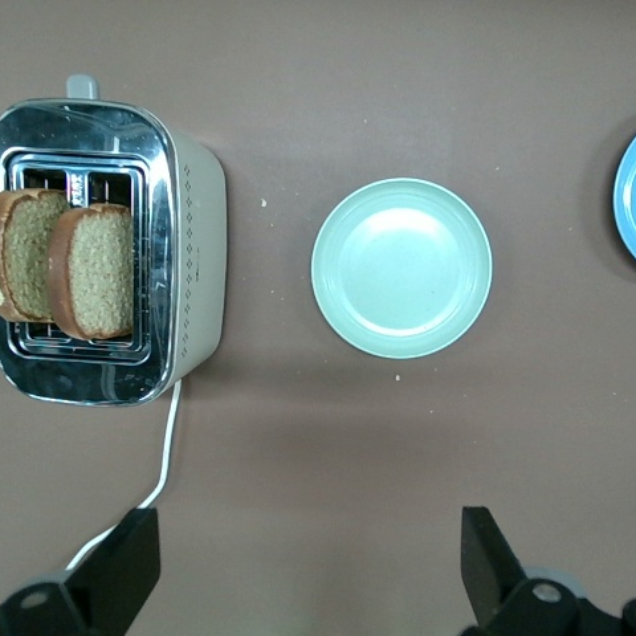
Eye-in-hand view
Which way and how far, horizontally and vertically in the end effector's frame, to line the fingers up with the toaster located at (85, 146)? To line the gripper up with the toaster located at (85, 146) in its own frame, it should move 7.6 inches to the left and 7.1 inches up.
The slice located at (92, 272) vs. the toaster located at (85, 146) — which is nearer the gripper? Go with the slice.
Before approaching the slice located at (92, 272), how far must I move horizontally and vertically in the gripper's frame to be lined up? The alignment correction needed for the slice located at (92, 272) in the gripper's frame is 7.2 inches to the left and 3.2 inches up.
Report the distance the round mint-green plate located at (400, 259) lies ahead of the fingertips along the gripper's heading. That'd be 16.8 inches.
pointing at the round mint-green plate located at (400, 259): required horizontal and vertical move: 2.9 inches to the right and 3.9 inches up should do it.
